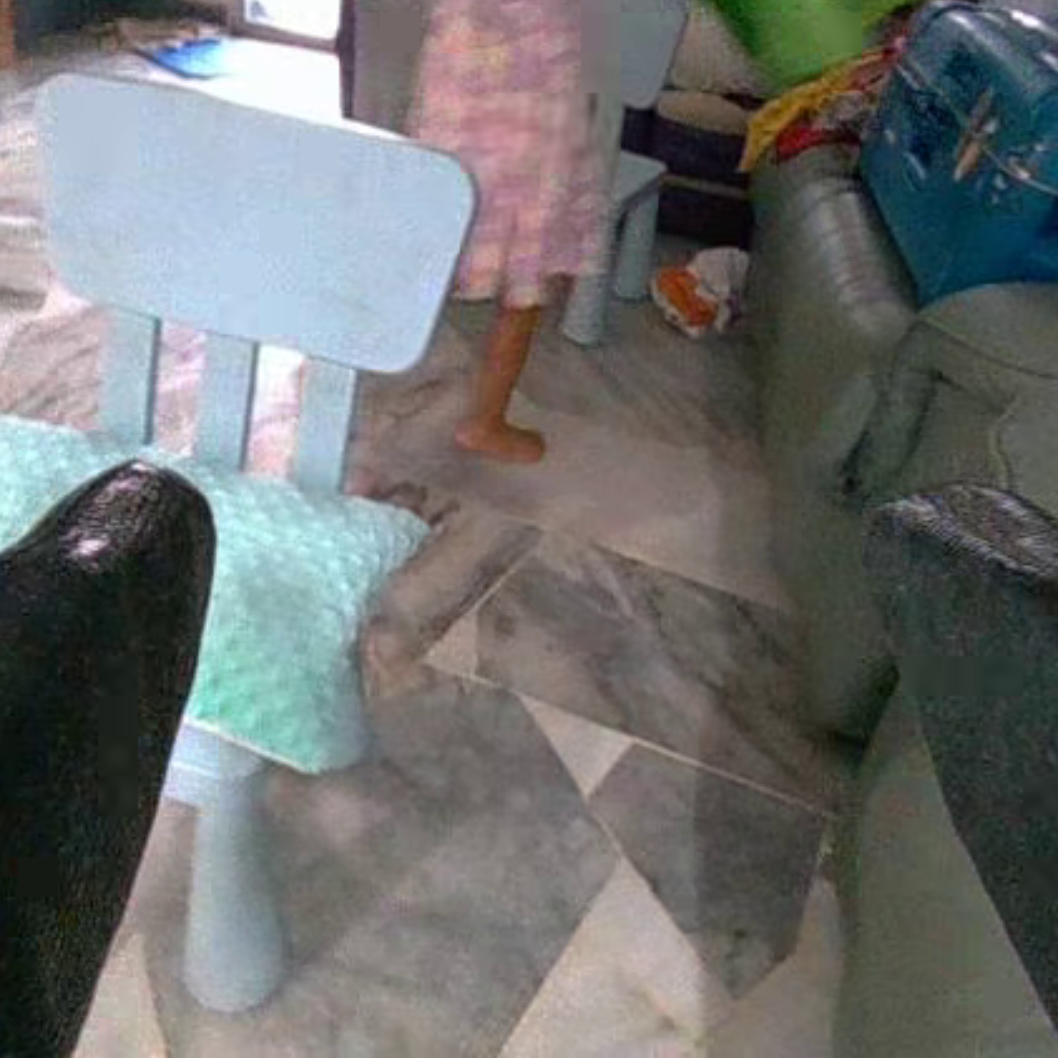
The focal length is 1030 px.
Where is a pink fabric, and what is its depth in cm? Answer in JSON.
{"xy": [501, 101], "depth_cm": 119.6}
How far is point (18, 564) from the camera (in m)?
0.077
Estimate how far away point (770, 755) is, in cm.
115.4
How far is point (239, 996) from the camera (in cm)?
83.6
